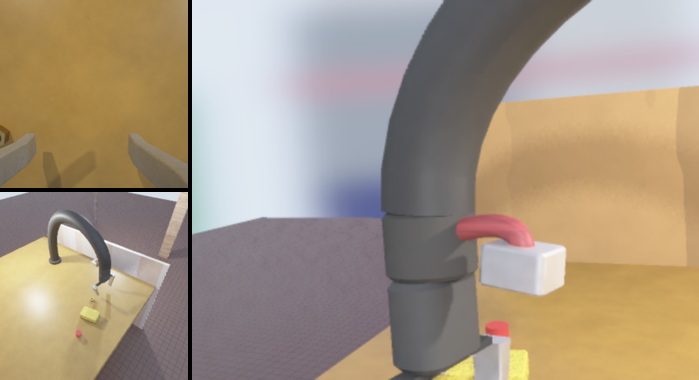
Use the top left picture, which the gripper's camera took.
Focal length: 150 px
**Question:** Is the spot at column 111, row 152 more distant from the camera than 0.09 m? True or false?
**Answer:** True.

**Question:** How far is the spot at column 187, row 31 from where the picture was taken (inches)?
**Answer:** 6.7 in.

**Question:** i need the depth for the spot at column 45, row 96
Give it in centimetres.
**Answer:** 16.2 cm.

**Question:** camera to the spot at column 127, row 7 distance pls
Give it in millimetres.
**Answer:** 162 mm.

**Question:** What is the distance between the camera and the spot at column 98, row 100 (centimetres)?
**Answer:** 16.8 cm.

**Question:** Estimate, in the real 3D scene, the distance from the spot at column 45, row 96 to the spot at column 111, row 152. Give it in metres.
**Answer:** 0.099 m.

